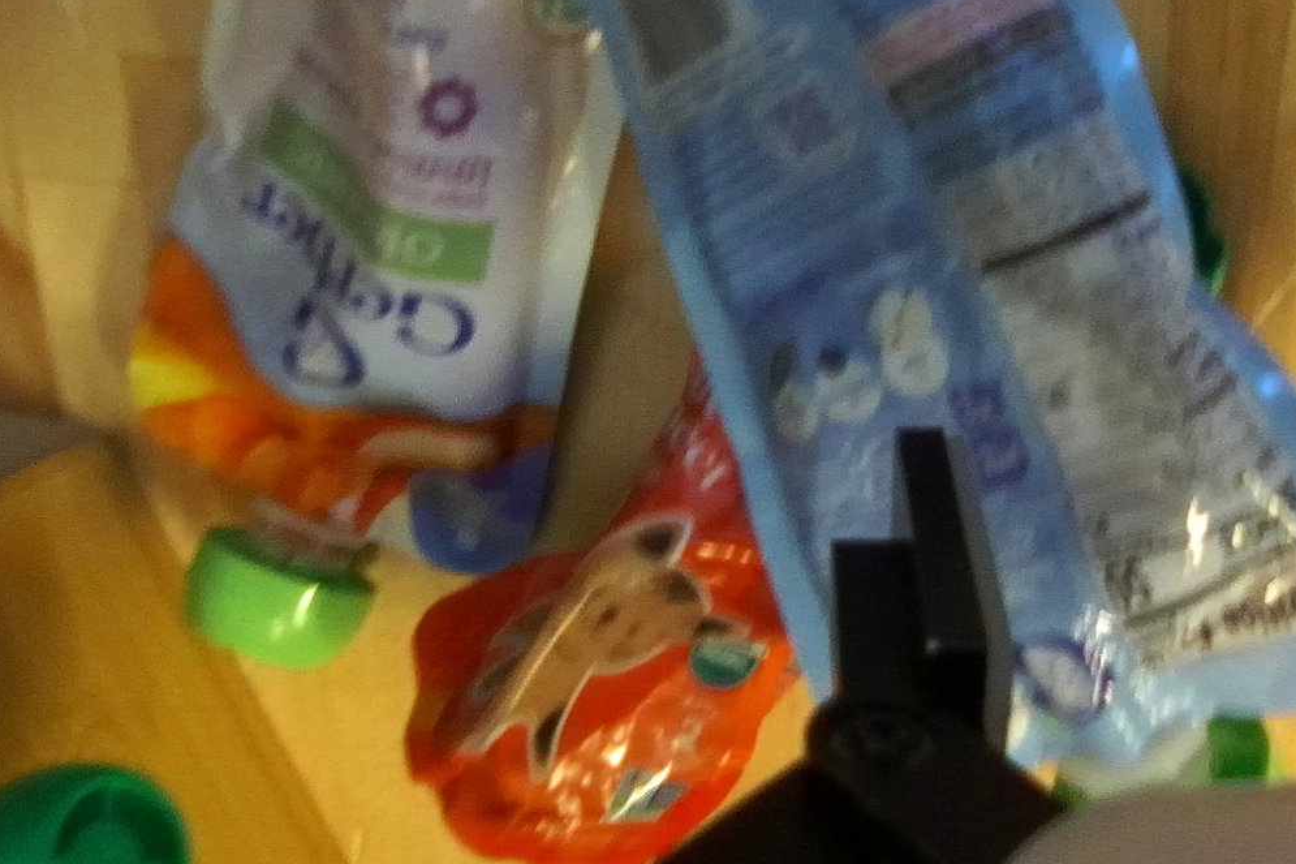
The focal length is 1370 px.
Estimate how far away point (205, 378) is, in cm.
24.3
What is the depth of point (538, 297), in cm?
21.6
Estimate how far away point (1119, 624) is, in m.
0.167
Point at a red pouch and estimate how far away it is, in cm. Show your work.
Pixel: (603, 658)
Opposite edges: (447, 820), (756, 546)
Size in pixels = √((756 − 447)² + (820 − 546)²) = 413 px
Real size ≈ 6.3 cm
Distance = focal length × real size / size in pixels = 1370 × 6.3 / 413 = 20.9 cm
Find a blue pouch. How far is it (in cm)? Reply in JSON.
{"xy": [890, 111], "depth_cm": 16.3}
